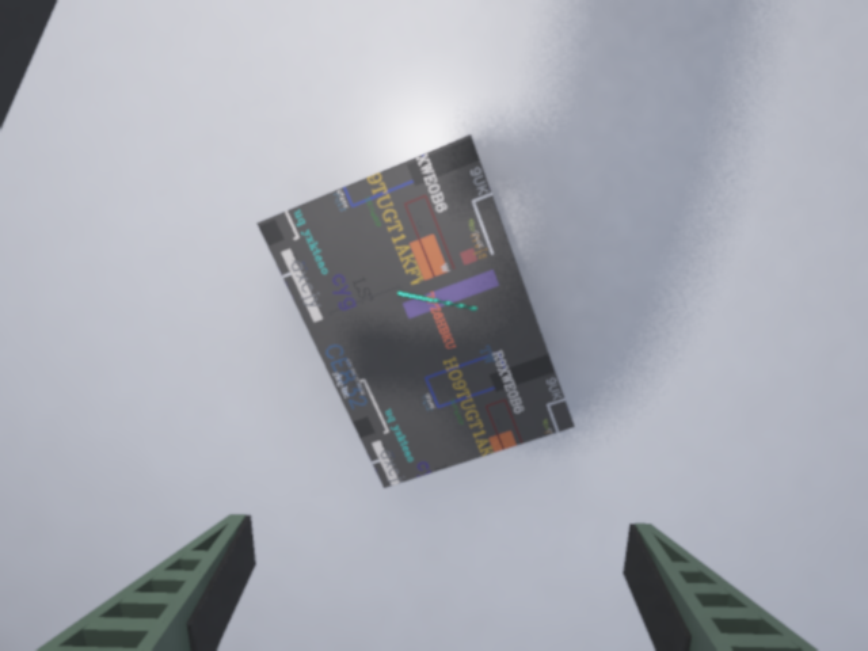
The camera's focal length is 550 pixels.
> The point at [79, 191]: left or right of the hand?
Left.
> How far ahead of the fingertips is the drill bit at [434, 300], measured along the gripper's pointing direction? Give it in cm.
21 cm.
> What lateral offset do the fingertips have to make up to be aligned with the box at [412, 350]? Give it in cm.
2 cm to the left.
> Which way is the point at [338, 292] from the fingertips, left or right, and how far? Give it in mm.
64 mm to the left.
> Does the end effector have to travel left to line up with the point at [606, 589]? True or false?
False.
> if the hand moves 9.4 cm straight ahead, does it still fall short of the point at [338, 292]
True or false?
True.
